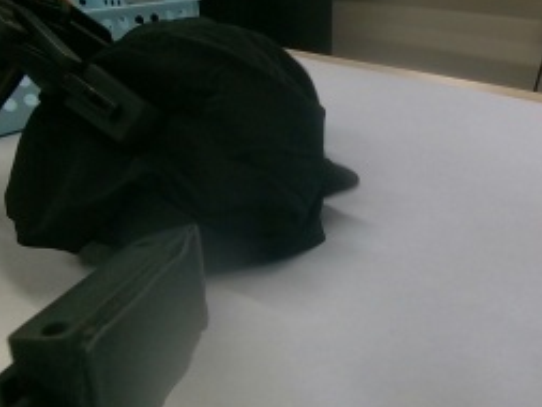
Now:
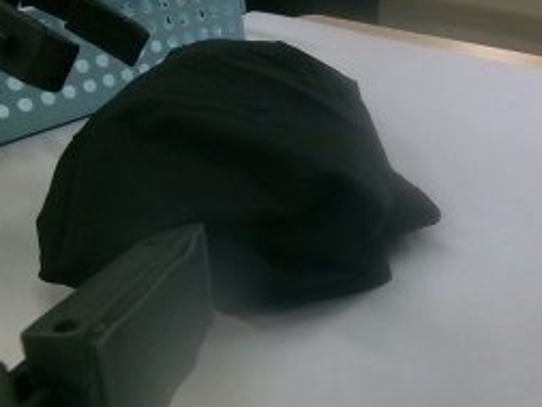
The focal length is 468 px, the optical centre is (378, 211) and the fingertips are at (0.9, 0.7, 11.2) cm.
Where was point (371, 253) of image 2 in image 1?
[307, 220]
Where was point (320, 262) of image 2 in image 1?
[256, 231]
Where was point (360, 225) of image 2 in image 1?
[297, 201]
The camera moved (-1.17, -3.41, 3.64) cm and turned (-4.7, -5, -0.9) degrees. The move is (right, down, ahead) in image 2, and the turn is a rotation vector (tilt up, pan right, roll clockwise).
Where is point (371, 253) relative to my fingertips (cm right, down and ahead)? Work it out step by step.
Same point in image 1: (307, 220)
Lens distortion: small
With the camera's turn undone = (307, 220) rotated by (4.7, 5, 0.9) degrees = (348, 181)
Parallax in y = 181 - 253 = -72 px
Pixels from centre = 181 - 211 = -30 px
Depth = (focal length × move down - pixels from centre × move ahead) / parallax = (468 × (-3.41) - (-30) × 3.64) / (-72) = (-1595.88 - (-109.2)) / (-72) = -1486.68 / (-72) = 20.6 cm
Right of the camera = (x - centre x) × depth / focal length = (371 - 378) × 20.6 / 468 = -0.3 cm
Down from the camera = (y - centre y) × depth / focal length = (253 - 211) × 20.6 / 468 = 1.8 cm
From the fingertips = (right, down, depth) - fingertips = (-0.3, 1.8, 20.6) - (0.9, 0.7, 11.2) = (-1.2, 1.1, 9.4) cm
Between the fingers? no
